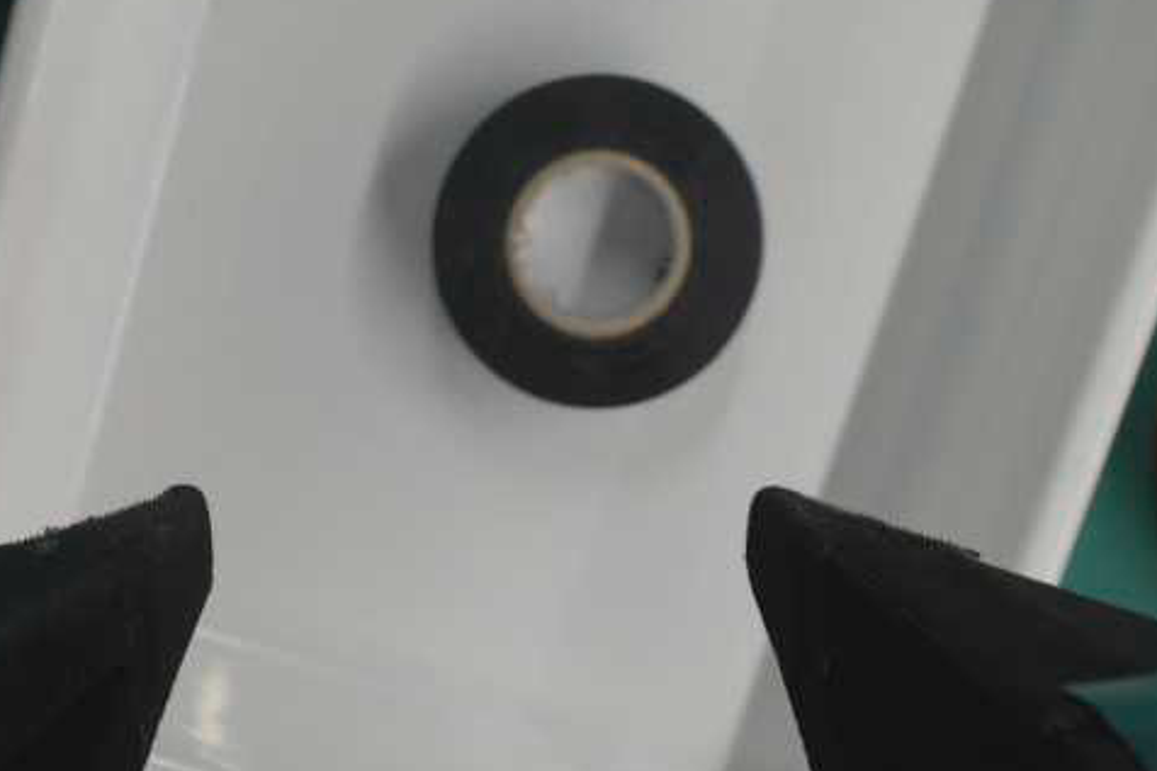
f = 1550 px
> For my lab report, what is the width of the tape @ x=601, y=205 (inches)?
2.6 inches
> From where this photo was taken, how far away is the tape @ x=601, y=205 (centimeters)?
32.3 centimeters
